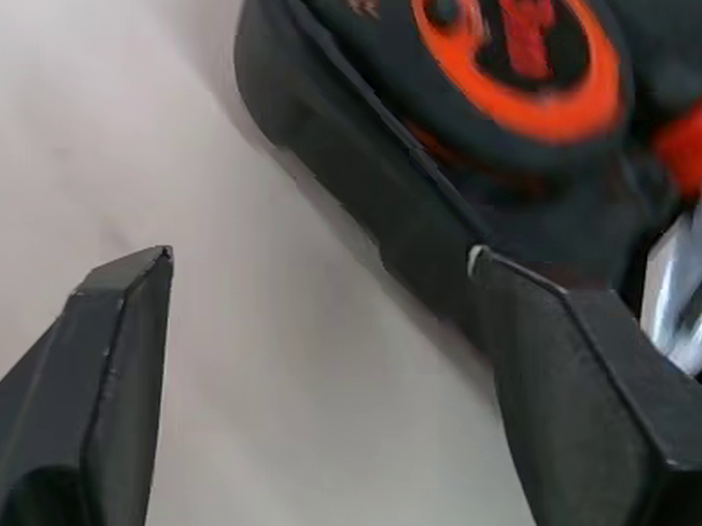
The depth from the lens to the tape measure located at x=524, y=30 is 136 millimetres.
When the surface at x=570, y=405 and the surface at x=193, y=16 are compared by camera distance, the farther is the surface at x=193, y=16.
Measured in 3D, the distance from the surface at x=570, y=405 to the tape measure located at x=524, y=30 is 86 millimetres.
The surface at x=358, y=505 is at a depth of 117 millimetres.
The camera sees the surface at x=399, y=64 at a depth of 123 millimetres.
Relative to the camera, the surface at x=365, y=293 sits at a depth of 134 millimetres.
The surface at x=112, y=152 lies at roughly 126 millimetres from the camera.
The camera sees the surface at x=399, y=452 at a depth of 123 millimetres.
